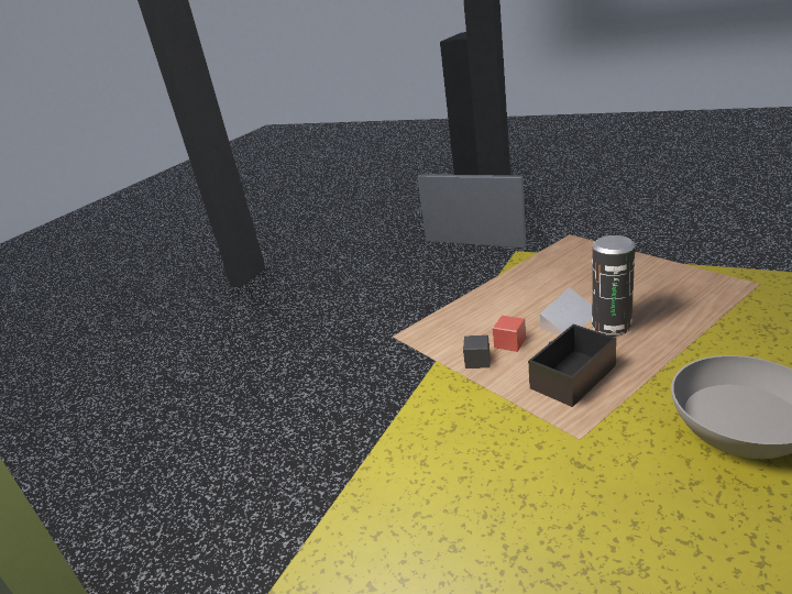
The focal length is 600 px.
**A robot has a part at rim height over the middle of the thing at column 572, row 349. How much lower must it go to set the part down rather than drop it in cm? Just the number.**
4

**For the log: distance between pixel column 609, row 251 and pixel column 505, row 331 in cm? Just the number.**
17

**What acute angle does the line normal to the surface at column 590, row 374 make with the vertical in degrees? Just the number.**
90

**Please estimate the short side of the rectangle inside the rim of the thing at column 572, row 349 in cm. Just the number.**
6

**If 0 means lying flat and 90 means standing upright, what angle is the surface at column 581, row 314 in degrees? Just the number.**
29

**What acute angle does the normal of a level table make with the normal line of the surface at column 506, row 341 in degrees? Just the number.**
90

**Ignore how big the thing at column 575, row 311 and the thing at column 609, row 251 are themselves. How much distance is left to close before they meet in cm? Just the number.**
1

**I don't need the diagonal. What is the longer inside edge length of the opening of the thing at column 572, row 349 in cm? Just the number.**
9

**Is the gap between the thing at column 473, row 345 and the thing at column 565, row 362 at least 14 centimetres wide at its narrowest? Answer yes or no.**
no

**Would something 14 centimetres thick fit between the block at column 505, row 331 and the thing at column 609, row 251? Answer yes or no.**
no

